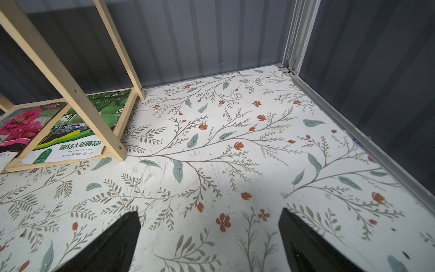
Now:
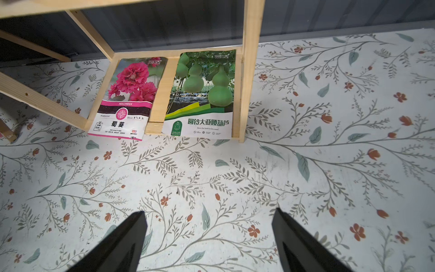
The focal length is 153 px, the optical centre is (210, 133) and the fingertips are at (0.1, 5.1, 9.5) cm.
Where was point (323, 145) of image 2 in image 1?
[198, 148]
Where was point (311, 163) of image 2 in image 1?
[185, 165]
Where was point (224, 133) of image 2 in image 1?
[96, 151]
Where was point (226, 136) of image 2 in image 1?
[97, 154]
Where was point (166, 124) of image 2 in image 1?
[33, 153]
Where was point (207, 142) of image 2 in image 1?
[85, 169]
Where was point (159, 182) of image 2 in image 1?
[3, 228]
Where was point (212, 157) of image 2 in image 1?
[85, 182]
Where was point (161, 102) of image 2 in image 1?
[42, 137]
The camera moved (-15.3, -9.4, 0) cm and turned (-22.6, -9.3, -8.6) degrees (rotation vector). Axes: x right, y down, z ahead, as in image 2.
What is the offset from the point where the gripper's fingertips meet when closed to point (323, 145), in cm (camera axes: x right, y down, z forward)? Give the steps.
In image 1: (198, 148)
Lens distortion: small
Without the rotation = (198, 148) rotated by (22.6, 9.3, 8.6) degrees = (226, 86)
Parallax in x = 226 − 323 = -97 px
Pixels from centre = 226 − 210 = 16 px
Depth = (focal length × move right − pixels from centre × move ahead) / parallax = (153 × (-15.3) − 16 × 0) / (-97) = (-2340.9 − 0) / (-97) = -2340.9 / (-97) = 24.1 cm
Right of the camera = (x − centre x) × depth / focal length = (323 − 210) × 24.1 / 153 = 17.8 cm
Down from the camera = (y − centre y) × depth / focal length = (145 − 133) × 24.1 / 153 = 1.9 cm
Offset = (right, down, depth) − fingertips = (17.8, 1.9, 24.1) − (0.1, 5.1, 9.5) = (17.7, -3.2, 14.6) cm
Would closing now pinch that exact spot? no
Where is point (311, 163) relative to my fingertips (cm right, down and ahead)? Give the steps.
In image 1: (185, 165)
Lens distortion: small
Without the rotation = (185, 165) rotated by (22.6, 9.3, 8.6) degrees = (210, 102)
Parallax in x = 210 − 311 = -101 px
Pixels from centre = 210 − 210 = 0 px
Depth = (focal length × move right − pixels from centre × move ahead) / parallax = (153 × (-15.3) − 0 × 0) / (-101) = (-2340.9 − 0) / (-101) = -2340.9 / (-101) = 23.2 cm
Right of the camera ≈ 15.3 cm
Down from the camera ≈ 4.3 cm
Offset = (right, down, depth) − fingertips = (15.3, 4.3, 23.2) − (0.1, 5.1, 9.5) = (15.2, -0.8, 13.7) cm
Would closing now pinch that exact spot? no
